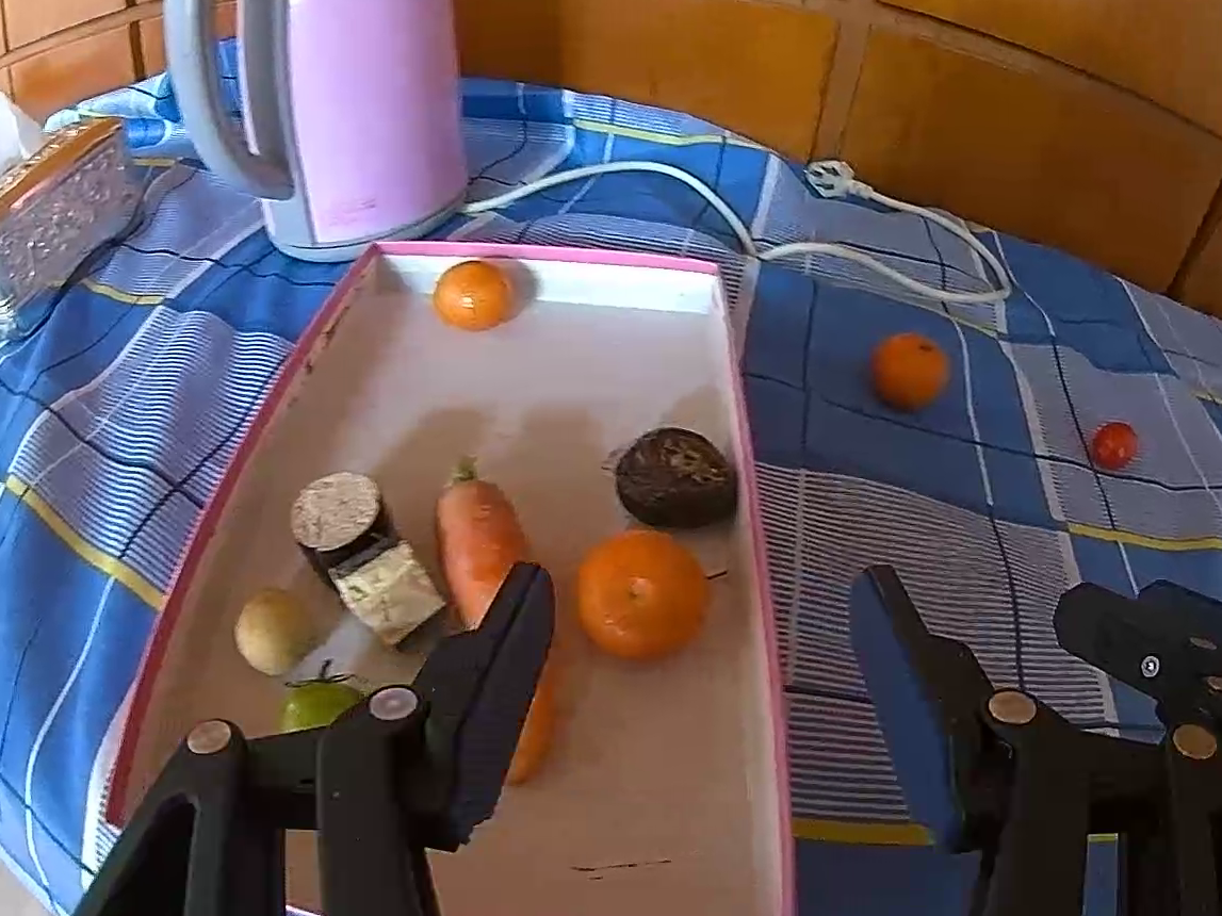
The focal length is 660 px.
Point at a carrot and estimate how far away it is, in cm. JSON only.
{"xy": [479, 546], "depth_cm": 18.9}
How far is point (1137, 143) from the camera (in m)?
0.442
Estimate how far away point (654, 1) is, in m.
0.434
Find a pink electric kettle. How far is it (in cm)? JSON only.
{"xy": [333, 56], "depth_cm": 26.6}
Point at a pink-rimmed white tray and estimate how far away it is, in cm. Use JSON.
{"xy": [744, 514], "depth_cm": 22.4}
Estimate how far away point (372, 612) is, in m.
0.166
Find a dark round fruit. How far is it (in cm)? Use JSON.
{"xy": [677, 477], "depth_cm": 22.8}
